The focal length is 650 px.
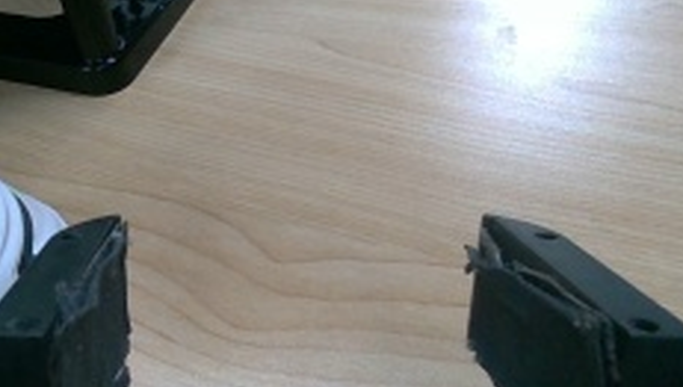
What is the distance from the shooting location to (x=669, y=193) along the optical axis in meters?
0.214

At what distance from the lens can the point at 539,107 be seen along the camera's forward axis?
0.240m

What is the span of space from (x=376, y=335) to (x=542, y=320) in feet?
0.307

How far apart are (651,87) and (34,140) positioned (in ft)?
0.733

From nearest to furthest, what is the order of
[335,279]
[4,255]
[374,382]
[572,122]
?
[4,255]
[374,382]
[335,279]
[572,122]

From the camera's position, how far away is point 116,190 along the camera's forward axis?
0.679 feet

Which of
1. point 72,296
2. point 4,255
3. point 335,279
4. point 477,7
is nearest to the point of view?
point 72,296

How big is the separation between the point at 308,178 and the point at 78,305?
0.142 m

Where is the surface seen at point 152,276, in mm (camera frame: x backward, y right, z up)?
(-184, -56, -25)

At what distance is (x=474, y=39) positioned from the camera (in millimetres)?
268

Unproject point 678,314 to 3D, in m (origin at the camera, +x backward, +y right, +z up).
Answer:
(-0.184, 0.088, -0.033)

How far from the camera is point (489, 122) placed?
234 millimetres

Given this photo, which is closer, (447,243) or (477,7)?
(447,243)

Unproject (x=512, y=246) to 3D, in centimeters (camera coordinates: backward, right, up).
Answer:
(-9.6, 2.4, -0.8)

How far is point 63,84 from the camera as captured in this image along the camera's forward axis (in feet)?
0.786

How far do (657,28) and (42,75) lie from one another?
9.48 inches

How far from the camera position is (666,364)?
0.240 feet

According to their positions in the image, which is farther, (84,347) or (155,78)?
(155,78)

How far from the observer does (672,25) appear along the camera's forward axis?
27.6 centimetres

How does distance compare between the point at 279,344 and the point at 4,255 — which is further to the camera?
the point at 279,344

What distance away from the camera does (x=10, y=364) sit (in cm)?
6.5

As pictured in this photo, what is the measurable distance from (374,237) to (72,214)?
0.319 ft

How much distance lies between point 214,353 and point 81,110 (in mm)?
119
